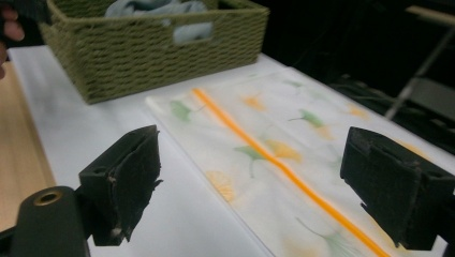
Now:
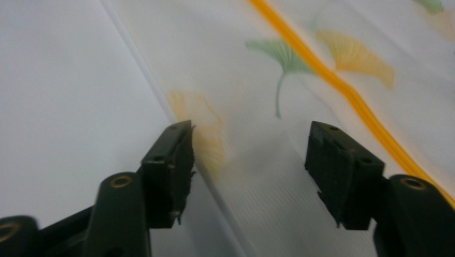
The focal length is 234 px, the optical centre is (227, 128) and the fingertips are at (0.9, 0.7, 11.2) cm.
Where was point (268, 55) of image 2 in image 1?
[244, 153]
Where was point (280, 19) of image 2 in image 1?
[247, 136]
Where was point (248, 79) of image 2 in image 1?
[237, 164]
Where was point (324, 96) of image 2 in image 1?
[271, 169]
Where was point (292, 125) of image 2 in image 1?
[259, 181]
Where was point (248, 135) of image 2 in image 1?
[241, 186]
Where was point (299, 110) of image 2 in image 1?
[261, 175]
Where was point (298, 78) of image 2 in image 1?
[259, 162]
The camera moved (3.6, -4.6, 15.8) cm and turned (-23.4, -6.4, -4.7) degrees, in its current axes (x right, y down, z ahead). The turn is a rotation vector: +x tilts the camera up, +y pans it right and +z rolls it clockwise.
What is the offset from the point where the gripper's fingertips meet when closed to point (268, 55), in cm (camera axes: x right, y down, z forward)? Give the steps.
Match in image 1: (244, 153)
Lens distortion: small
Without the rotation = (244, 153) rotated by (23.4, 6.4, 4.7) degrees = (274, 57)
Shift in x = 274 - 268 = 6 px, too small to triangulate
Estimated depth ≈ 14.4 cm
Right of the camera = (x - centre x) · depth / focal length = (268 - 227) · 14.4 / 234 = 2.5 cm
Down from the camera = (y - centre y) · depth / focal length = (55 - 128) · 14.4 / 234 = -4.5 cm
Offset = (right, down, depth) - fingertips = (2.5, -4.5, 14.4) - (0.9, 0.7, 11.2) = (1.6, -5.2, 3.2) cm
Between the fingers? no
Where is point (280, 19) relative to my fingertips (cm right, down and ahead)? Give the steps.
Match in image 1: (247, 136)
Lens distortion: small, but the parallax is too slight for a reliable depth
Estimated depth ≈ 16.0 cm
Right of the camera = (x - centre x) · depth / focal length = (280 - 227) · 16.0 / 234 = 3.6 cm
Down from the camera = (y - centre y) · depth / focal length = (19 - 128) · 16.0 / 234 = -7.5 cm
Offset = (right, down, depth) - fingertips = (3.6, -7.5, 16.0) - (0.9, 0.7, 11.2) = (2.7, -8.2, 4.8) cm
Between the fingers? no
